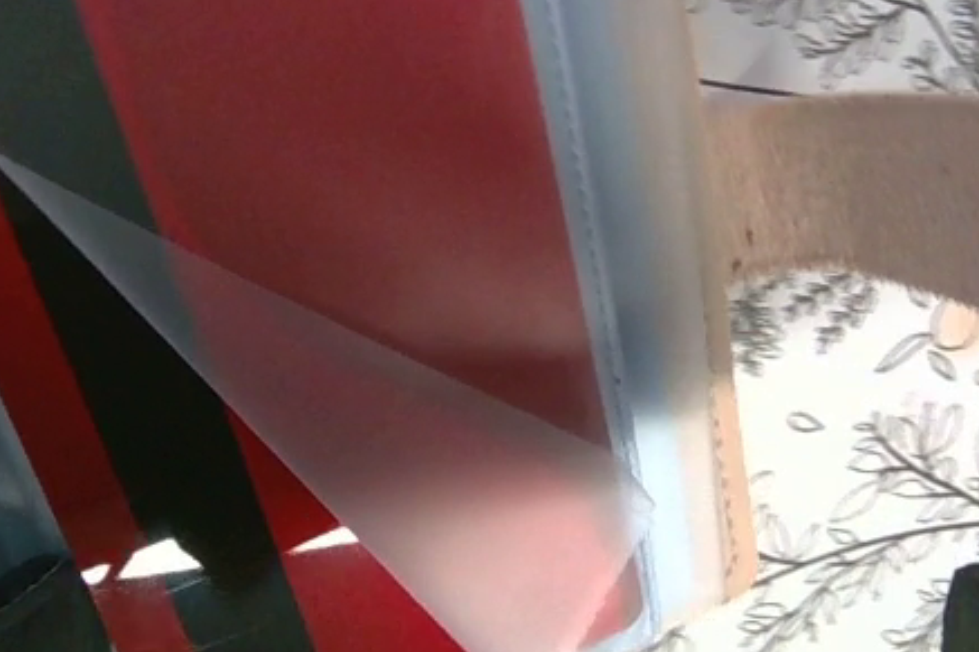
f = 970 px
If the image were cropped to keep only x >= width / 2, would the part of the tan card holder at (901,184) be cut out? Answer: No
To centre the tan card holder at (901,184) in a zoomed-in view, which direction should the image itself be dragged, right or left? Answer: Left
